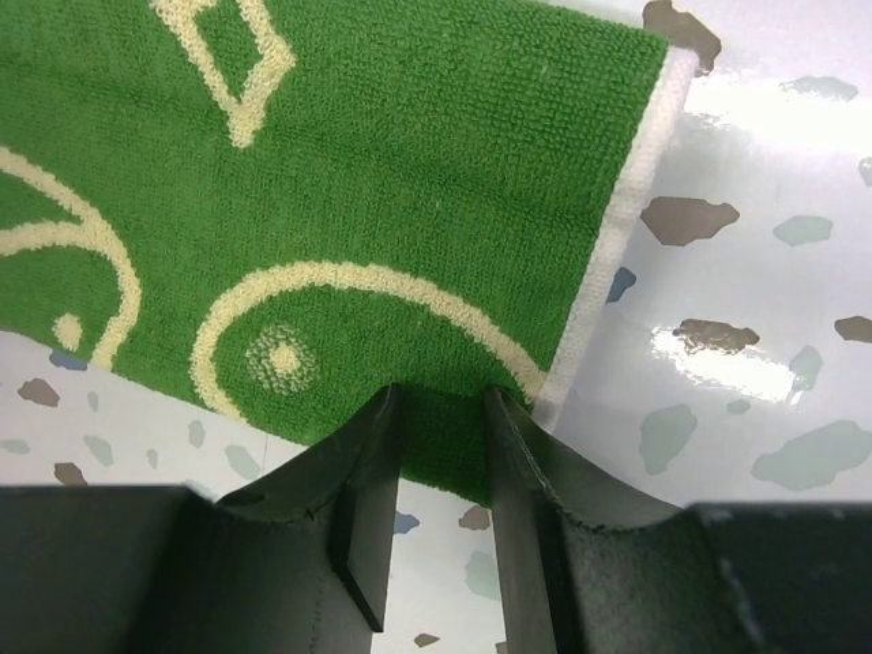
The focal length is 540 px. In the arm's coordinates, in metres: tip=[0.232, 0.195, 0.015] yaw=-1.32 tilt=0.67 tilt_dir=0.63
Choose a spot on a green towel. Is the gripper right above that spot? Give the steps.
Green towel: pixel (279, 207)
Spot straight below the gripper: (441, 399)
Offset right in the image: about -0.043 m
Offset up in the image: about 0.052 m
Image right, in the arm's axes = (cos(yaw), sin(yaw)) = (cos(-1.32), sin(-1.32)) = (0.248, -0.969)
Image up, in the arm's axes = (-sin(yaw), cos(yaw)) = (0.969, 0.248)
Move = offset right * image right + offset up * image up = -0.043 * (0.248, -0.969) + 0.052 * (0.969, 0.248) = (0.040, 0.055) m
New position = tip + move = (0.232, 0.195) + (0.040, 0.055) = (0.272, 0.250) m
Distance to move = sqrt(0.040^2 + 0.055^2) = 0.068 m
Lined up (within 0.02 m)? 0.068 >= 0.02, so no
